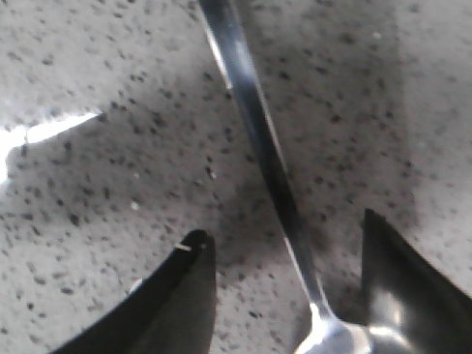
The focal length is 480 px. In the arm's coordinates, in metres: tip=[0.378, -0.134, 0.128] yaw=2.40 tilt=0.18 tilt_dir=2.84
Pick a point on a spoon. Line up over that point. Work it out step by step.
Spoon: pixel (339, 347)
Where the gripper would land: (283, 229)
Offset right in the picture ≈ 0.015 m
Offset up in the picture ≈ -0.039 m
Picture right, in the arm's axes = (cos(yaw), sin(yaw)) = (cos(2.40), sin(2.40)) = (-0.737, 0.675)
Picture up, in the arm's axes = (-sin(yaw), cos(yaw)) = (-0.675, -0.737)
Move = offset right × picture right + offset up × picture up = 0.015 × (-0.737, 0.675) + (-0.039) × (-0.675, -0.737) = (0.015, 0.039) m
Goal = tip + move = (0.378, -0.134) + (0.015, 0.039) = (0.393, -0.095) m
Distance to move = √(0.015² + 0.039²) = 0.042 m
Lined up to begin with (within 0.02 m)? 0.042 ≥ 0.02, so no
